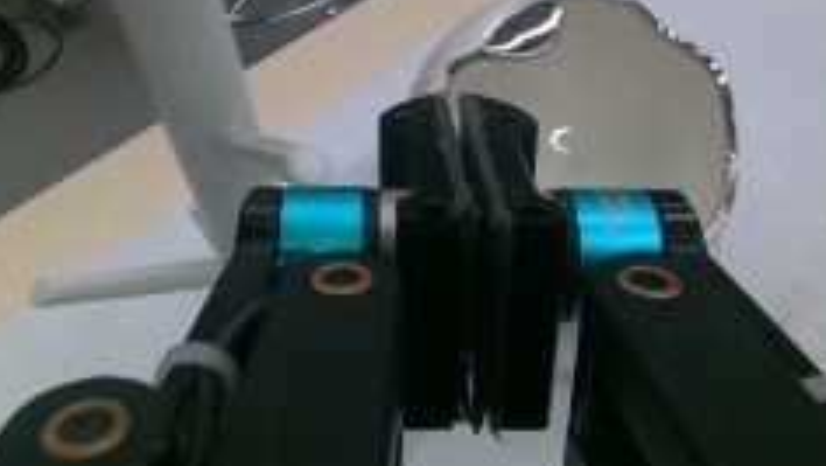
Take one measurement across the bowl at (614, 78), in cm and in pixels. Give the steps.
Actual span ≈ 12.0 cm
Edges: (480, 12), (729, 199)
Apparent span = √((729 - 480)² + (199 - 12)²) = 311 px
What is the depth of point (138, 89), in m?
1.375
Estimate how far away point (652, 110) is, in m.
0.325
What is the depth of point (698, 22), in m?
0.458
